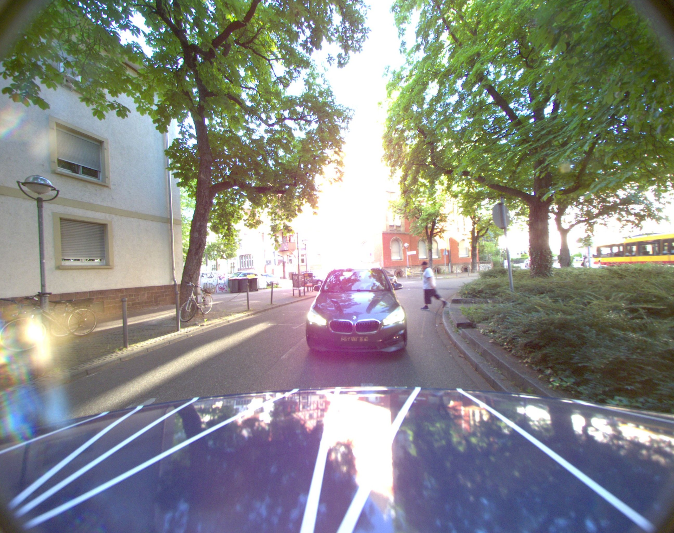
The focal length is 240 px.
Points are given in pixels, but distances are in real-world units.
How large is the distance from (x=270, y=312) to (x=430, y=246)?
21109 mm

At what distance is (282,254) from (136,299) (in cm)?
3427

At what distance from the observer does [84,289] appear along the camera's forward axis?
803 cm

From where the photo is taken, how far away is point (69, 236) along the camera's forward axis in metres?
7.84

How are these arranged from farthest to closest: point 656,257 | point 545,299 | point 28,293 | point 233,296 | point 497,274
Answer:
point 656,257 → point 233,296 → point 497,274 → point 28,293 → point 545,299

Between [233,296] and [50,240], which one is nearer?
[50,240]

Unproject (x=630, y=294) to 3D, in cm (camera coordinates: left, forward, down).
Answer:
(-407, 329, 35)

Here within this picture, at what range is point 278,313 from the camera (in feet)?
30.5

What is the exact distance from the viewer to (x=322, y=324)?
3.94 m

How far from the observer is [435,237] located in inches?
1041

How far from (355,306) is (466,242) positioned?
108ft

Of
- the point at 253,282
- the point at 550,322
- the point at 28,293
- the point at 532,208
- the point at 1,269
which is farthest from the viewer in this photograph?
the point at 253,282

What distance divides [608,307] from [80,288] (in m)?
13.3

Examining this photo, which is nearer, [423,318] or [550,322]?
[550,322]

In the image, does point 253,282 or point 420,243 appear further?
point 420,243

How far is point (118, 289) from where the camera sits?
8.97 metres

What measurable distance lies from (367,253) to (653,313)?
25.4 m

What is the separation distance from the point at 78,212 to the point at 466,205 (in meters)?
17.0

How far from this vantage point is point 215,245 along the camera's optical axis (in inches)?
1196

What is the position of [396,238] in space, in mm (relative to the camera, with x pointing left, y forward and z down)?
(-6836, 27642, -3587)

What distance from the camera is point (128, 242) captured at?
932 centimetres

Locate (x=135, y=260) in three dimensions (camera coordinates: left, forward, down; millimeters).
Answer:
(8195, 9539, -332)

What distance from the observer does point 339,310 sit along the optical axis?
4.22 meters
